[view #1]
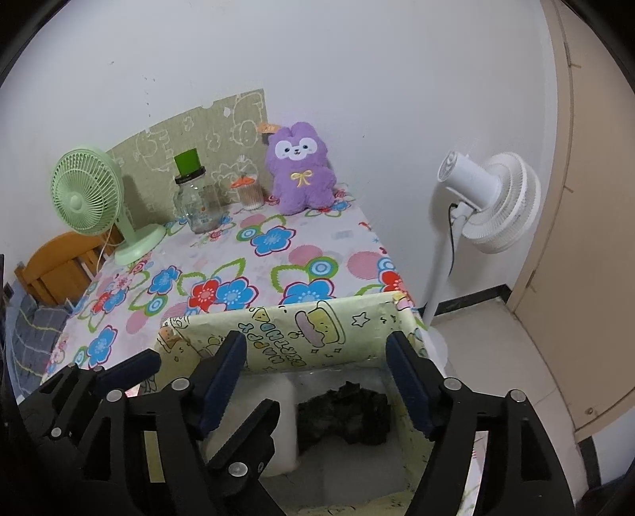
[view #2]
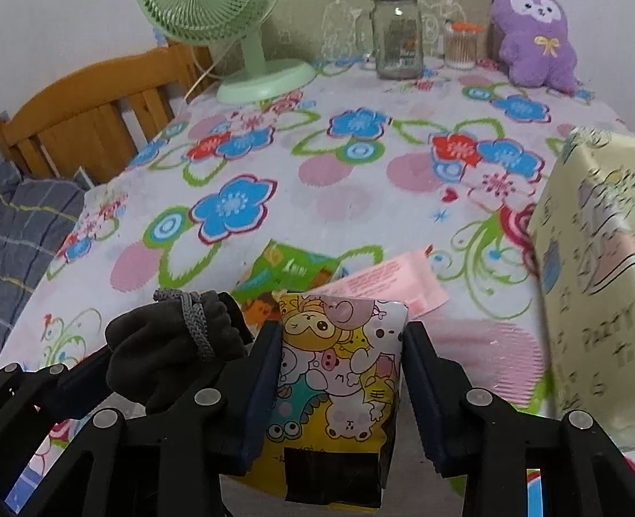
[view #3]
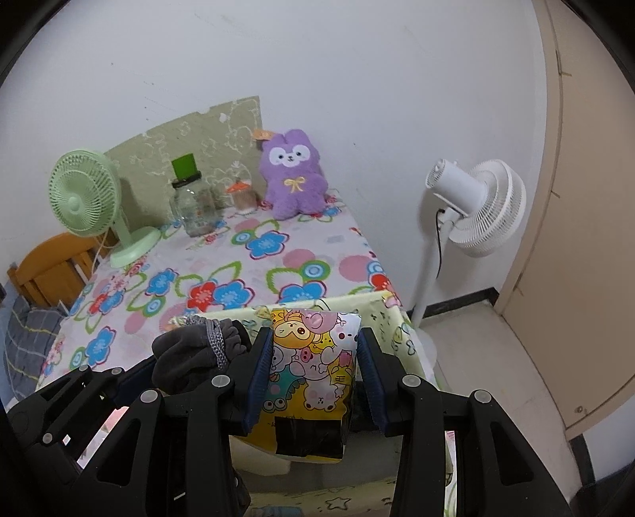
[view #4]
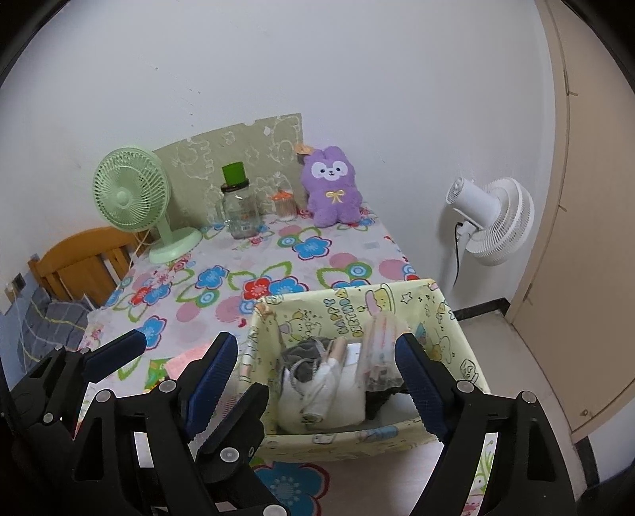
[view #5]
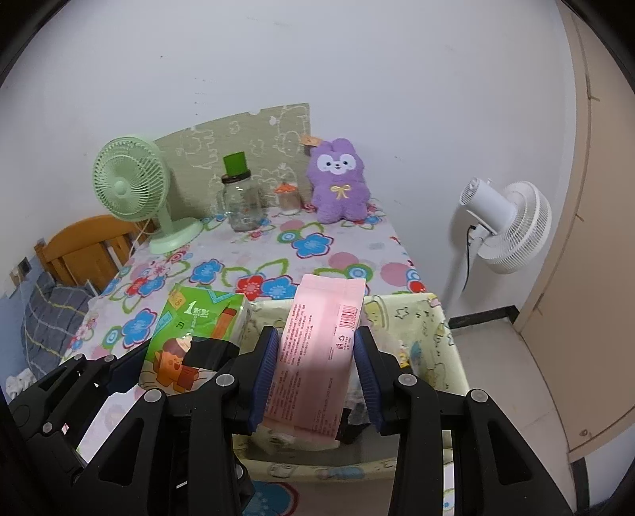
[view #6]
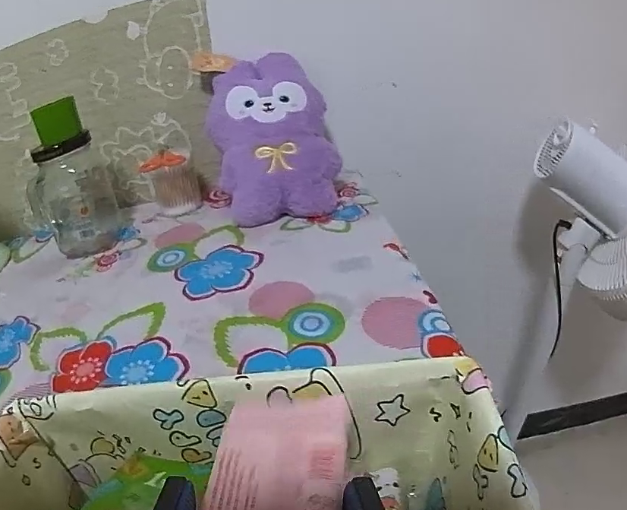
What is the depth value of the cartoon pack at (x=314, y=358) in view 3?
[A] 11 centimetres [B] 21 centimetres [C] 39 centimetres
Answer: [A] 11 centimetres
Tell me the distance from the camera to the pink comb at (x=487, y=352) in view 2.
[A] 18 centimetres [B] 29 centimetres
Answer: [A] 18 centimetres
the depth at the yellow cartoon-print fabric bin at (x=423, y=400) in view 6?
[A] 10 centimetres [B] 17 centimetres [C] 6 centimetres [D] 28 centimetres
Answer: [B] 17 centimetres
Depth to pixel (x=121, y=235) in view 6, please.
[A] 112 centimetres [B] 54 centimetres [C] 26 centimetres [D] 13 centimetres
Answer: [B] 54 centimetres
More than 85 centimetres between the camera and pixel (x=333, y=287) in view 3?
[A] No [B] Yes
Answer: [A] No
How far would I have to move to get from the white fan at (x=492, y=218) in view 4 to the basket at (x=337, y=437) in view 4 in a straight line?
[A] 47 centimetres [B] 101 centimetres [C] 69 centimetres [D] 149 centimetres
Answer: [C] 69 centimetres
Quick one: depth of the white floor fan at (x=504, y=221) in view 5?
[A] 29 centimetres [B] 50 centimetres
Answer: [B] 50 centimetres
